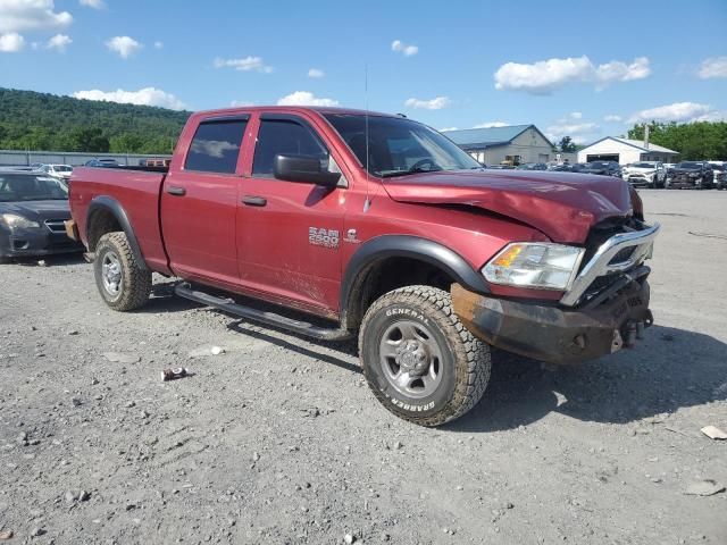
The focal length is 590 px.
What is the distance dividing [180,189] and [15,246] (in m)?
5.26

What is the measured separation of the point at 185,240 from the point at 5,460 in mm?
2446

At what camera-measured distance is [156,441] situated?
11.4 feet

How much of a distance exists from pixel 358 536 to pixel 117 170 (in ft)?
16.0

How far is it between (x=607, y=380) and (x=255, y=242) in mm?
2845

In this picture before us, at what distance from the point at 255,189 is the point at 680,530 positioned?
3.48m

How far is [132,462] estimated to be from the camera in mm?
3236

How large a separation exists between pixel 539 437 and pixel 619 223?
4.66 feet

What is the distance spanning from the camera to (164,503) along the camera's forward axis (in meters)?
2.86

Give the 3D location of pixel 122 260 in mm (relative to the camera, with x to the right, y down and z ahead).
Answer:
(-2453, -121, 6020)

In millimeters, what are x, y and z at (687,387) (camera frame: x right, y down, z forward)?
(2346, 834, 4285)

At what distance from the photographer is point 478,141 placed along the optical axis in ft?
214

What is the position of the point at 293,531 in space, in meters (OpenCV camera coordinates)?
(-0.31, 1.17, 2.67)

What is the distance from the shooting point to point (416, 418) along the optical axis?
3.68 meters

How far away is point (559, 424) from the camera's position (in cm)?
377

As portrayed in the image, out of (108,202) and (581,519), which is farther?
(108,202)

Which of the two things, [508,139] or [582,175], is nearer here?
[582,175]

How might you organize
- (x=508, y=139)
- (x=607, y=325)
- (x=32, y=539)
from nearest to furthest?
1. (x=32, y=539)
2. (x=607, y=325)
3. (x=508, y=139)

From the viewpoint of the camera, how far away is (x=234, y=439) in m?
3.51

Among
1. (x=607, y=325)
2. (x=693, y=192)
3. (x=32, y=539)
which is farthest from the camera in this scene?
(x=693, y=192)

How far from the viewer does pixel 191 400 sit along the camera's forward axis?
408 centimetres

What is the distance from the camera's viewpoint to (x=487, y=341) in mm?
3352

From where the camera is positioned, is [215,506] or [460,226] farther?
[460,226]
